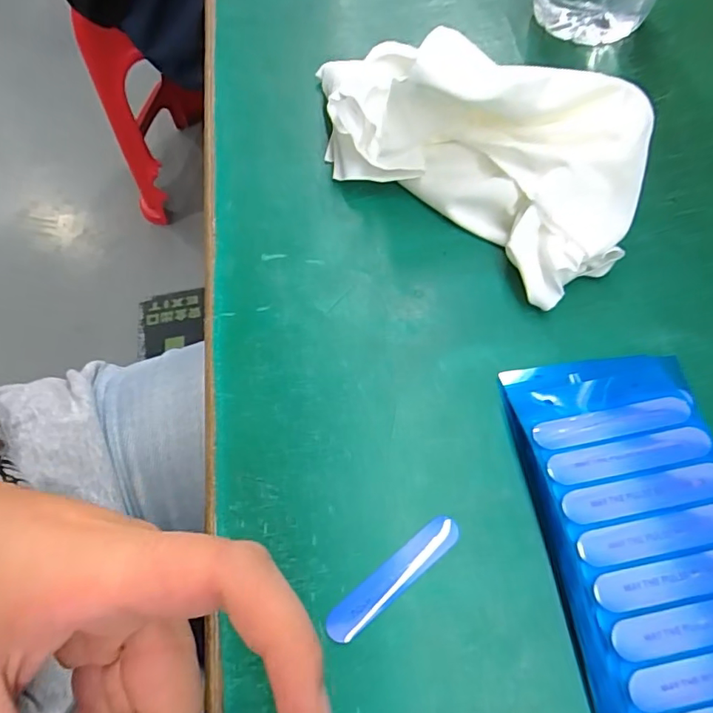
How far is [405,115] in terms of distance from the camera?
20.7cm

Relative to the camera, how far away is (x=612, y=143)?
193 millimetres

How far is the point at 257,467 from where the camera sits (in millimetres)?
179

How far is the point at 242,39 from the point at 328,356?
209 mm

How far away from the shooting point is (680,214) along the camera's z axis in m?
0.222

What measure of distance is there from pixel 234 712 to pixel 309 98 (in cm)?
26.4

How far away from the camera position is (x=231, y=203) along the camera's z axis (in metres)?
0.233

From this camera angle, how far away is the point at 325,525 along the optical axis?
170 millimetres

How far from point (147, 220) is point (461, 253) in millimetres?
1223

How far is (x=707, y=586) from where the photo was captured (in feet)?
0.464

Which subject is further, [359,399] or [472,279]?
[472,279]

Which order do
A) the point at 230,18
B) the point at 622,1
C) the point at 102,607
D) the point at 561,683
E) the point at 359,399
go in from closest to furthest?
1. the point at 102,607
2. the point at 561,683
3. the point at 359,399
4. the point at 622,1
5. the point at 230,18

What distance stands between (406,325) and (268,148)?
12.1 cm

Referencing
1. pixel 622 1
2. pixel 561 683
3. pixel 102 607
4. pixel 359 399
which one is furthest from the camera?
pixel 622 1

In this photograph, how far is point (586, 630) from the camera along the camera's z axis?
0.143 m

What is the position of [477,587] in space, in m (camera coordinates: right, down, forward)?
(0.037, 0.072, 0.159)

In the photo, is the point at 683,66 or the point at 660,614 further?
the point at 683,66

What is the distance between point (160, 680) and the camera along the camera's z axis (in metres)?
0.140

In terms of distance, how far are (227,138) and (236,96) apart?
2.9 centimetres

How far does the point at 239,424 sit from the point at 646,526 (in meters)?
0.135

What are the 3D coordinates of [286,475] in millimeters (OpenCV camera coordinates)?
(-24, 41, 178)

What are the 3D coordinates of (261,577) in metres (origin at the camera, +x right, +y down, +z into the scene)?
(-0.023, 0.054, 0.125)

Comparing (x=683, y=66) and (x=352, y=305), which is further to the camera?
(x=683, y=66)
